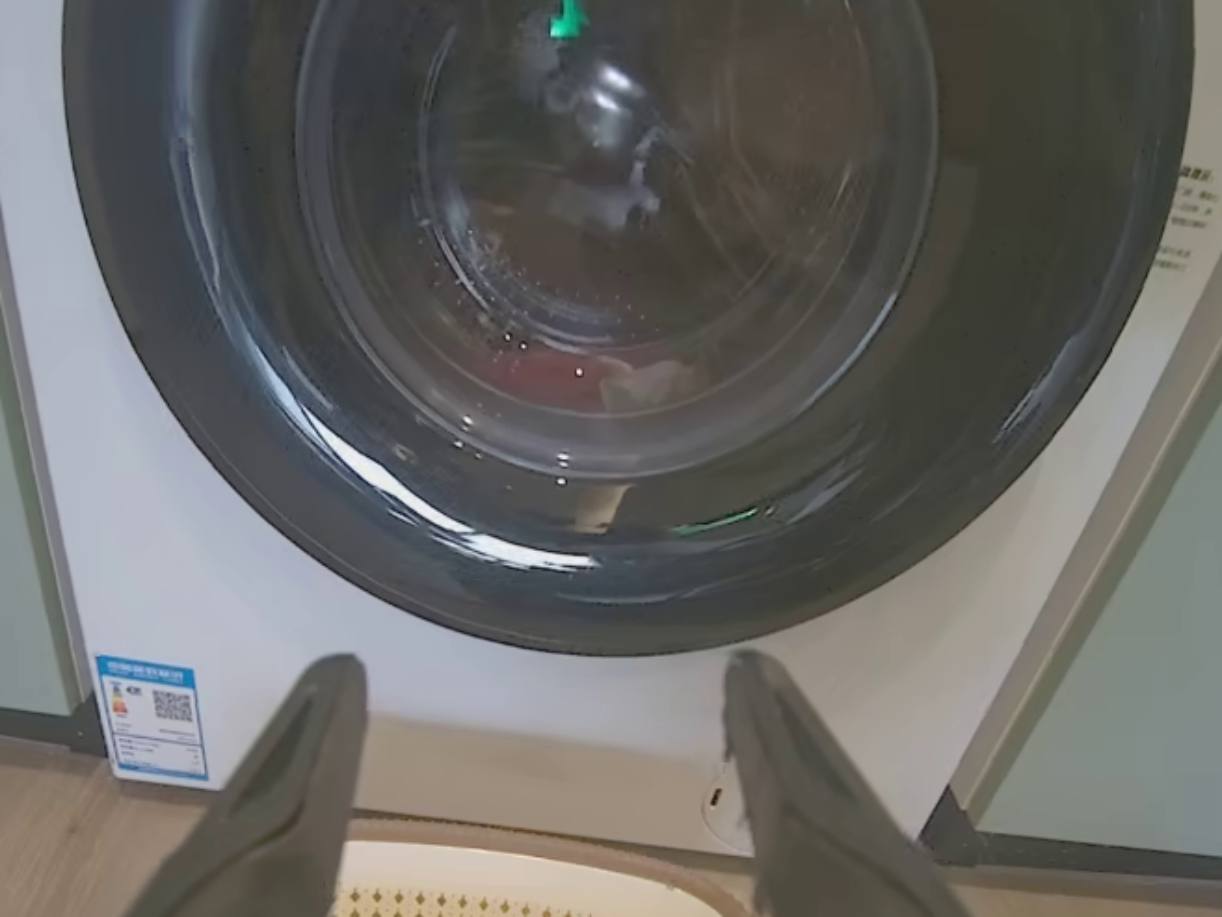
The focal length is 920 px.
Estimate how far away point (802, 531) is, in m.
0.501
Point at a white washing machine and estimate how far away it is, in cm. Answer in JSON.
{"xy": [203, 560], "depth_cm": 58.3}
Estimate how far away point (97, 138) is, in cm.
41.0
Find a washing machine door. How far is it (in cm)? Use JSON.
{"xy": [1061, 302], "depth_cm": 42.9}
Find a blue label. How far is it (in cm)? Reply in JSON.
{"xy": [151, 720], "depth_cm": 66.9}
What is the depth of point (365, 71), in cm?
43.7
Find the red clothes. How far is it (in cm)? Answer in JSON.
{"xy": [558, 372], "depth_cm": 51.5}
